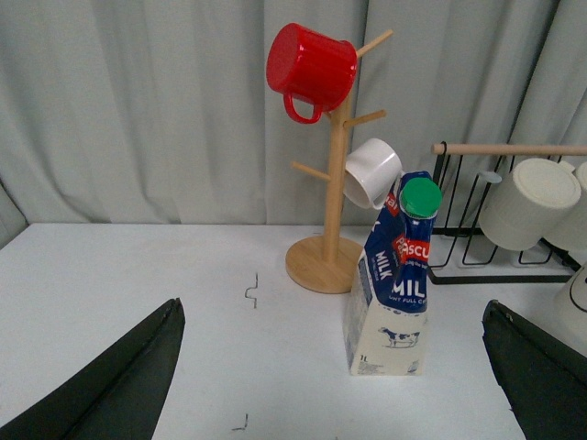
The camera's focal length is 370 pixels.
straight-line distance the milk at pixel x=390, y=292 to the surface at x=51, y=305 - 0.423 m
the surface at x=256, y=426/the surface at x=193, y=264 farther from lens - the surface at x=193, y=264
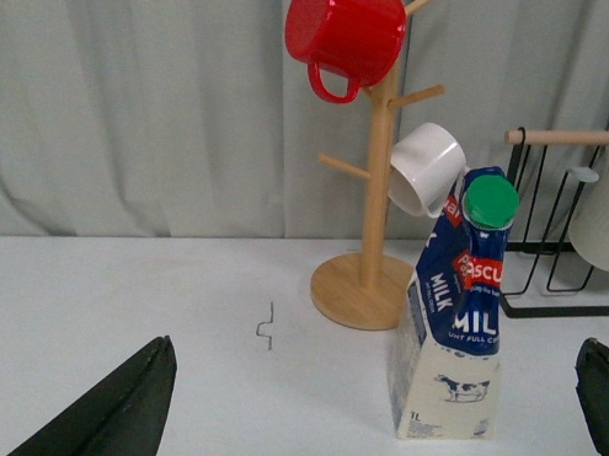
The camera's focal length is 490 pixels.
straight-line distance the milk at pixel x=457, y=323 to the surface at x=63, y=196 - 0.488 m
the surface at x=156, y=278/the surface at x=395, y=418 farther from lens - the surface at x=156, y=278
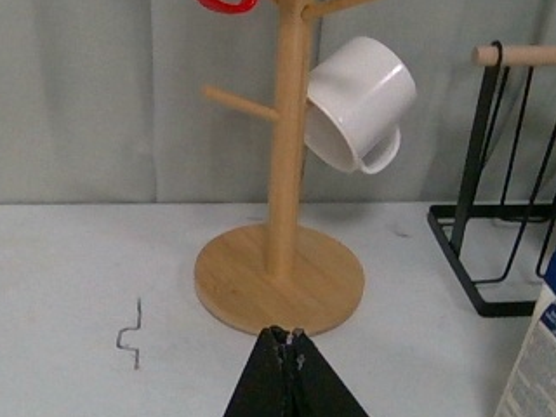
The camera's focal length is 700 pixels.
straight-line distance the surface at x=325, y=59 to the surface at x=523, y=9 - 0.174 m
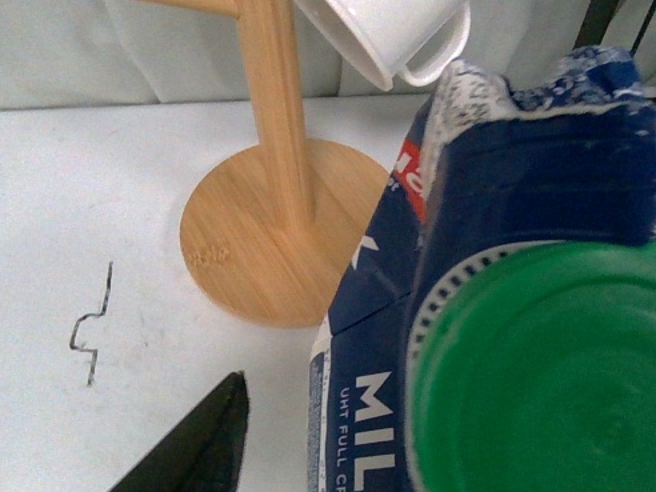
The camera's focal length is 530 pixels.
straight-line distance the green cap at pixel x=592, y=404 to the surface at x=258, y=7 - 0.174 m
